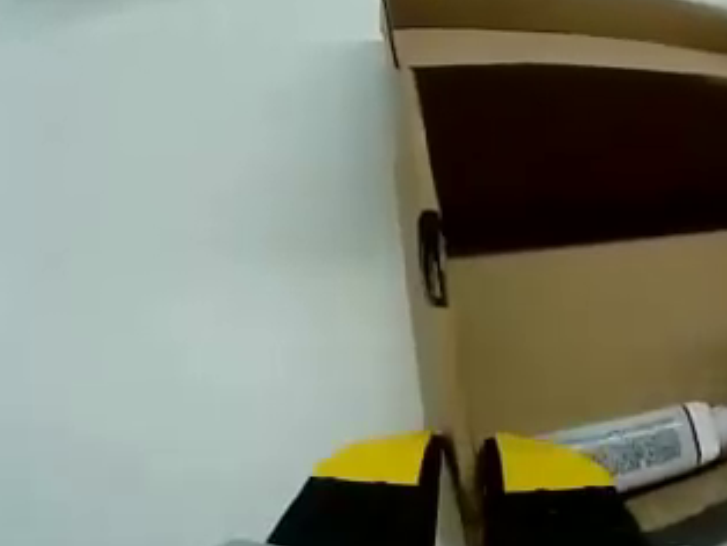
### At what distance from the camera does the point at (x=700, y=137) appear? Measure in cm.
18.3 cm

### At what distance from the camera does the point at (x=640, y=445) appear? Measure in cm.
14.7 cm

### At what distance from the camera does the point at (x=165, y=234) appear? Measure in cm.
24.1 cm

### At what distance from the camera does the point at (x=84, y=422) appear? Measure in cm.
19.6 cm

